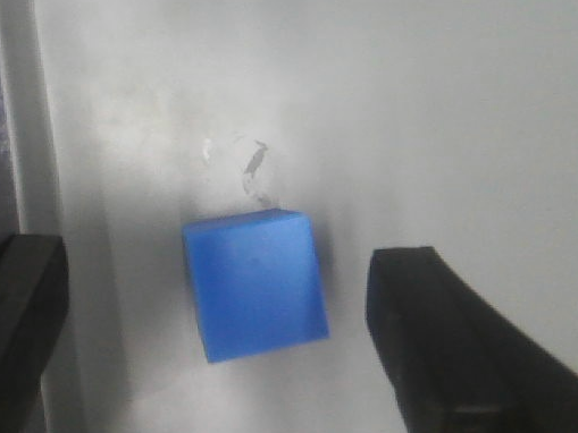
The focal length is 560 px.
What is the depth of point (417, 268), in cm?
10.5
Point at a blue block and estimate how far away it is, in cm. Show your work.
Position in the image: (252, 262)
Edge pixels: (196, 294), (317, 271)
Span in the image = sqrt((317 - 196)^2 + (294 - 271)^2) = 123 px
Actual span: about 3.6 cm
Distance = focal length * actual span / span in the image = 560 * 3.6 / 123 = 16.4 cm
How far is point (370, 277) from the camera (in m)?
0.113
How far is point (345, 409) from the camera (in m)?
0.198
